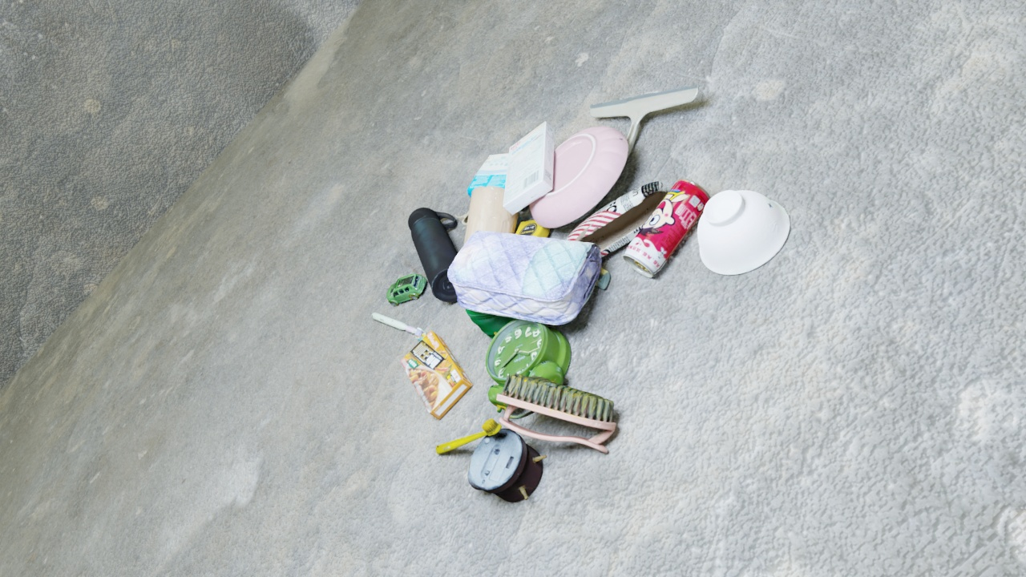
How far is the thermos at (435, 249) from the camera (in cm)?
131.7
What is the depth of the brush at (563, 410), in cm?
89.9
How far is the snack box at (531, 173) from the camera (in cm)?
118.2
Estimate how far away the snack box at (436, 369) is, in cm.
115.2
